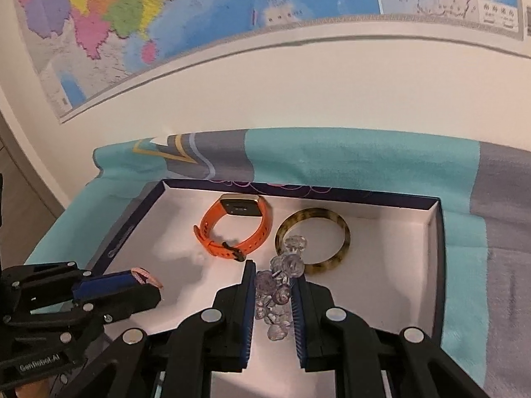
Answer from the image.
Question: The orange watch at pixel (x=231, y=204) and the map at pixel (x=148, y=13): distance?
Answer: 26.0 cm

Question: what is distance of the orange watch at pixel (x=231, y=204) to the camera
Answer: 24.3 cm

Question: how wide the orange watch at pixel (x=231, y=204) is?
Answer: 6.8 cm

